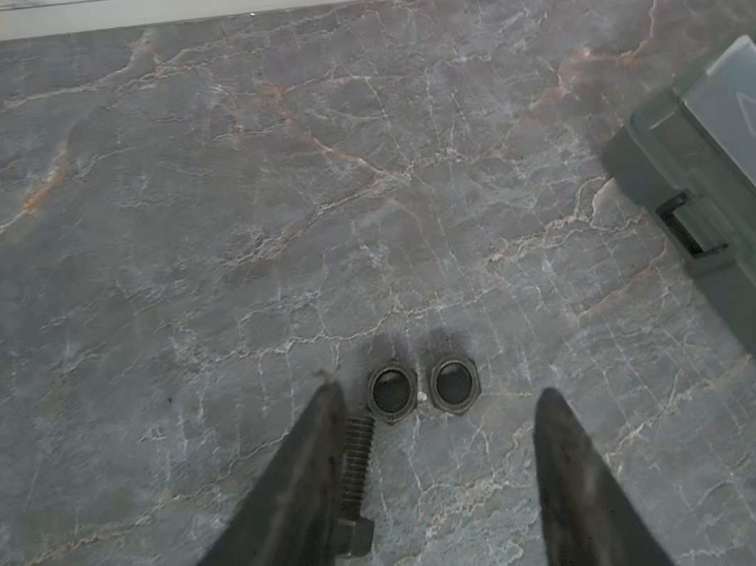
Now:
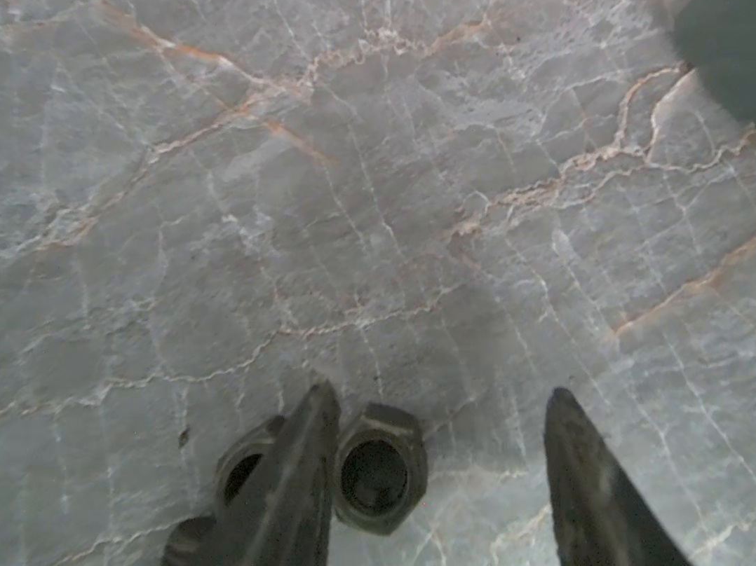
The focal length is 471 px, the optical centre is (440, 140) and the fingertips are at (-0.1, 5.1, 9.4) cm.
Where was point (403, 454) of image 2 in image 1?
[470, 372]
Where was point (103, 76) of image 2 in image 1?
[291, 164]
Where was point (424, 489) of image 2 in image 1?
[477, 401]
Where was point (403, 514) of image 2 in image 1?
[467, 409]
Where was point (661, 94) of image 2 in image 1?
[597, 190]
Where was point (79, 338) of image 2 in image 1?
[275, 313]
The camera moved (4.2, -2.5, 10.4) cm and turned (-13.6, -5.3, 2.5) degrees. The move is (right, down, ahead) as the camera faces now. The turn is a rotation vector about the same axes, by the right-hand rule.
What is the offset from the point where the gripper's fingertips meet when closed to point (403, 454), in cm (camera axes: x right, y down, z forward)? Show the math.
In image 1: (470, 372)
Lens distortion: small
With the camera's turn undone = (470, 372) rotated by (13.6, 5.3, -2.5) degrees = (517, 245)
Disparity in y = 245 - 454 = -209 px
Pixels from centre = 245 - 140 = 105 px
Depth = (focal length · move down - pixels from centre · move ahead) / disparity = (471 · (-2.5) - 105 · 10.4) / (-209) = (-1177.5 - 1092) / (-209) = -2269.5 / (-209) = 10.9 cm
Right of the camera ≈ -0.9 cm
Down from the camera ≈ 6.8 cm
Offset = (right, down, depth) - fingertips = (-0.9, 6.8, 10.9) - (-0.1, 5.1, 9.4) = (-0.8, 1.7, 1.5) cm
Between the fingers? no
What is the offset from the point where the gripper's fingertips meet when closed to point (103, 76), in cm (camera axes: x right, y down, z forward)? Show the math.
In image 1: (291, 164)
Lens distortion: small
With the camera's turn undone = (291, 164) rotated by (13.6, 5.3, -2.5) degrees = (335, 57)
Disparity in x = 335 - 103 = 232 px
Pixels from centre = 335 - 440 = -105 px
Depth = (focal length · move right - pixels from centre · move ahead) / disparity = (471 · 4.2 - (-105) · 10.4) / 232 = (1978.2 - (-1092)) / 232 = 3070.2 / 232 = 13.2 cm
Right of the camera = (x - centre x) · depth / focal length = (103 - 440) · 13.2 / 471 = -9.4 cm
Down from the camera = (y - centre y) · depth / focal length = (76 - 140) · 13.2 / 471 = -1.8 cm
Offset = (right, down, depth) - fingertips = (-9.4, -1.8, 13.2) - (-0.1, 5.1, 9.4) = (-9.3, -6.9, 3.8) cm
Between the fingers? no
